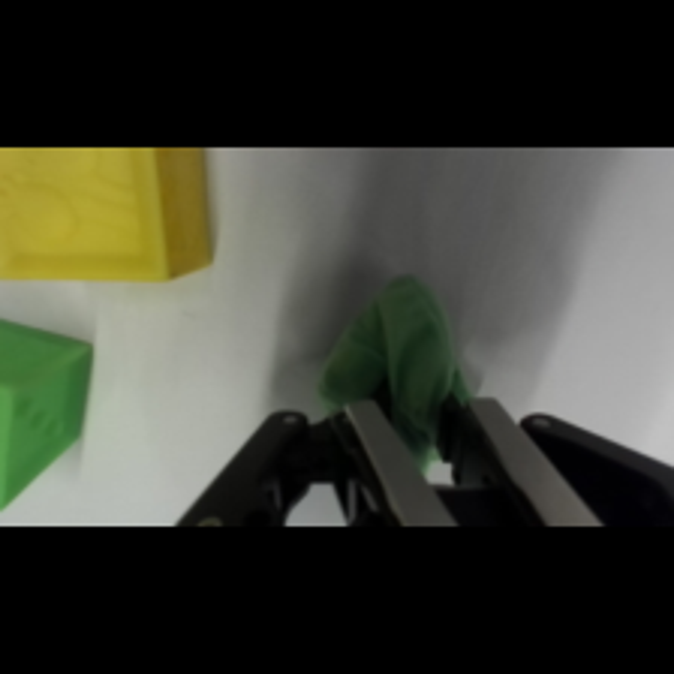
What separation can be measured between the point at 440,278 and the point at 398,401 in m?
0.070

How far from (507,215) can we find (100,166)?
0.156 metres

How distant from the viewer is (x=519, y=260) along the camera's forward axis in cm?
16.8

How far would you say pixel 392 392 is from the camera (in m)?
0.130

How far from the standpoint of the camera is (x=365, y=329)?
0.468ft

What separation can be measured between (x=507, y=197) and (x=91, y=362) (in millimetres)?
205

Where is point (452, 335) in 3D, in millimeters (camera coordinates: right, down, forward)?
(56, -3, 177)

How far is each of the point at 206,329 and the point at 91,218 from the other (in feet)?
0.225

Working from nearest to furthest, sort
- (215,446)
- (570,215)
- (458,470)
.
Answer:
(458,470)
(570,215)
(215,446)

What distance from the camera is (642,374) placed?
0.614ft

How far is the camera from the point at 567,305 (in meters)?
0.175

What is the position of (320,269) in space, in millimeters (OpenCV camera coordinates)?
(-8, -33, 165)

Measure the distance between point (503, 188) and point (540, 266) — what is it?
4.0cm

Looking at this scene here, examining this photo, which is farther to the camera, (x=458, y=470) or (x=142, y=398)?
(x=142, y=398)

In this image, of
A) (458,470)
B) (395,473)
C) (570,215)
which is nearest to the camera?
(395,473)

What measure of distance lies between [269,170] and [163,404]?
0.398 ft

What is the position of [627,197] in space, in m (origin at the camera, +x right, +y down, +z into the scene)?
(0.129, -0.065, 0.163)

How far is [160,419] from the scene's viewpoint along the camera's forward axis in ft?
0.597

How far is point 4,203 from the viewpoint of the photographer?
0.108 meters

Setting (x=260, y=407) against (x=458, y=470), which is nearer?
(x=458, y=470)

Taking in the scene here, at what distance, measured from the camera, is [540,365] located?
0.602 feet

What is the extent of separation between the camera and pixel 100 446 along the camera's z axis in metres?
0.184
